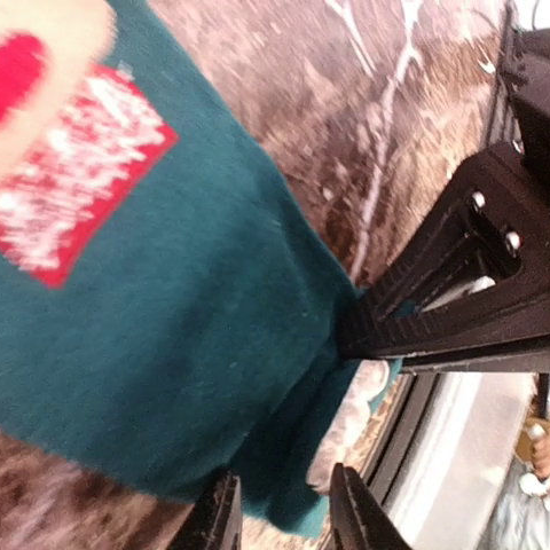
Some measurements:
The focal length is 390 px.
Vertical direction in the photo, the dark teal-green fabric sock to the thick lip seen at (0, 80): up.
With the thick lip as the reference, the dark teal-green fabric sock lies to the right in the picture.
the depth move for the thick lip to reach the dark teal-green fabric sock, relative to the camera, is farther
